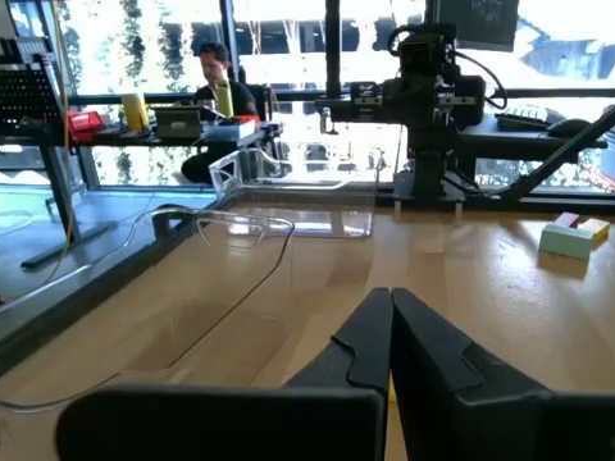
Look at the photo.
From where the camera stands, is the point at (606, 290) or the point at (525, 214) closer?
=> Between the point at (606, 290) and the point at (525, 214), the one more in the foreground is the point at (606, 290).
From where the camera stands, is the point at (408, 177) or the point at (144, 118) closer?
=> Between the point at (408, 177) and the point at (144, 118), the one more in the foreground is the point at (408, 177).
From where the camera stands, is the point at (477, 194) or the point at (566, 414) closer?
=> Between the point at (477, 194) and the point at (566, 414), the one more in the foreground is the point at (566, 414).
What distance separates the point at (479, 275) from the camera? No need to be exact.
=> The point at (479, 275) lies at roughly 502 millimetres from the camera.
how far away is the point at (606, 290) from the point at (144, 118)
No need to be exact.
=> The point at (144, 118) and the point at (606, 290) sit about 2357 millimetres from each other.
